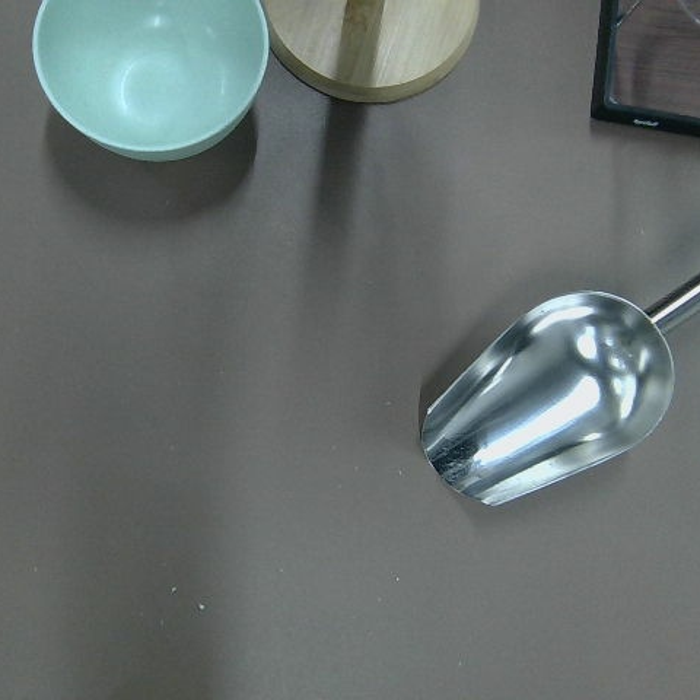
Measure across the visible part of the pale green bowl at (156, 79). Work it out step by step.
Real size ≈ 12.5 cm
Opposite edges: (40, 80), (261, 80)
Apparent size = 261 - 40 = 221 px
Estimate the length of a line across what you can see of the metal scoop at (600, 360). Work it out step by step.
Real size ≈ 9.3 cm
Opposite edges: (571, 295), (638, 443)
Apparent size = sqrt((638 - 571)^2 + (443 - 295)^2) = 162 px
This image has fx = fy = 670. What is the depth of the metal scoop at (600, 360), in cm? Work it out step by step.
Depth = focal length * real size / apparent size = 670 * 9.3 / 162 = 38.5 cm
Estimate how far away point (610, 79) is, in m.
0.447
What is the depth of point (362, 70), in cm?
43.9
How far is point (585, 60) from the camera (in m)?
0.459
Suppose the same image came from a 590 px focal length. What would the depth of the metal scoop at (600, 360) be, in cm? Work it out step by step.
Depth = focal length * real size / apparent size = 590 * 9.3 / 162 = 33.9 cm
